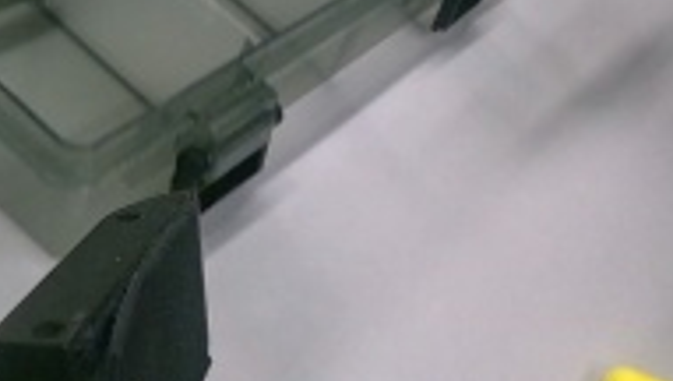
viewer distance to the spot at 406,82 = 23.6 centimetres.
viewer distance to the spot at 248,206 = 19.0 centimetres.
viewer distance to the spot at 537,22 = 28.0 centimetres.
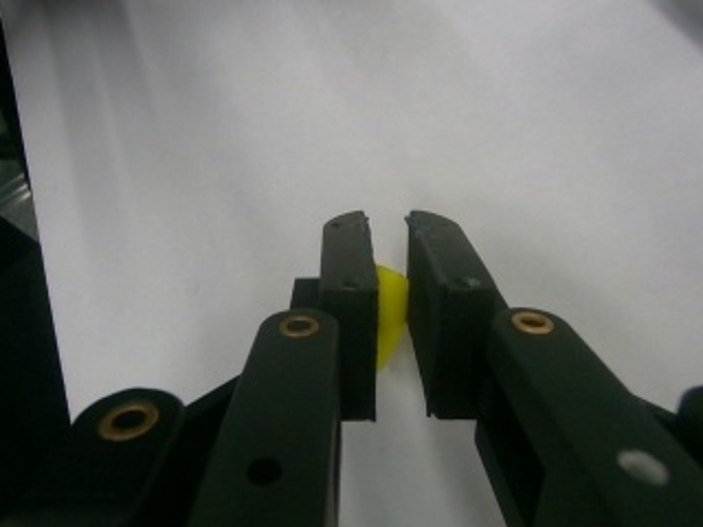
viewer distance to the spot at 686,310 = 9.9 centimetres.
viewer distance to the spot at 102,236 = 15.9 centimetres.
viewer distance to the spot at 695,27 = 11.8 centimetres.
